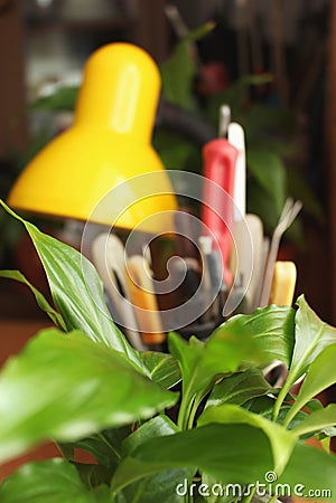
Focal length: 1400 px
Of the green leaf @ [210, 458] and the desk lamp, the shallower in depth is the green leaf.
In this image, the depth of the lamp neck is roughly 4.3 feet.
